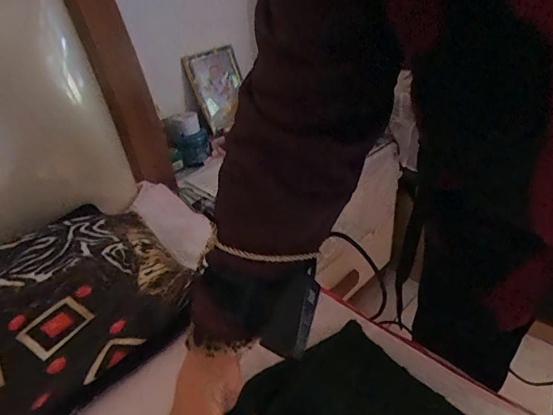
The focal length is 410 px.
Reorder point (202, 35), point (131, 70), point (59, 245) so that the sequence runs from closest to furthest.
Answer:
point (59, 245), point (131, 70), point (202, 35)

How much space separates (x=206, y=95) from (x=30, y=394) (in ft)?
2.50

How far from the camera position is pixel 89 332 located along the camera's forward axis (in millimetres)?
476

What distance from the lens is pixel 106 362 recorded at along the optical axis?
0.44 metres

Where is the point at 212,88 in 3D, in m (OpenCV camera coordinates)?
(-0.160, -0.296, 1.021)

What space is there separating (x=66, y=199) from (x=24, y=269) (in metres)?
0.80

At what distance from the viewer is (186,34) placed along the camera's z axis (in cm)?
100.1

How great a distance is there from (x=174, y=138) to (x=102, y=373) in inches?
23.84

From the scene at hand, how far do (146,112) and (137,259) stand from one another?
39.8 centimetres

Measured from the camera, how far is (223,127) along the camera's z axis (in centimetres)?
102.9

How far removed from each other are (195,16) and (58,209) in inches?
28.55

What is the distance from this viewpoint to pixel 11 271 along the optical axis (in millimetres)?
525

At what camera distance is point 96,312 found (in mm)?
496

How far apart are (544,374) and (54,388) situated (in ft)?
2.75

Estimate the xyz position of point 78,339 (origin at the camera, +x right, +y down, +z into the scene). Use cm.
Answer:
(-22.7, 15.1, 47.0)

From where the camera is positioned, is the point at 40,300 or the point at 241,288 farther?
the point at 40,300

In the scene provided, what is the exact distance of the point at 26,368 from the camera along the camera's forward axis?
436 millimetres

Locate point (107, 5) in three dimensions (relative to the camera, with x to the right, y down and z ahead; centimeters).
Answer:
(-33.1, -39.6, 80.3)

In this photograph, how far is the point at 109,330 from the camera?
1.556 ft

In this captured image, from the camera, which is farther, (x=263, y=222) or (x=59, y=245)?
(x=59, y=245)

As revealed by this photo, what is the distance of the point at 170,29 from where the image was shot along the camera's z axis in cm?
93.3

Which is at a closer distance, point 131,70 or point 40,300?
point 40,300

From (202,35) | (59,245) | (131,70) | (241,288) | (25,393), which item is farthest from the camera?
(202,35)
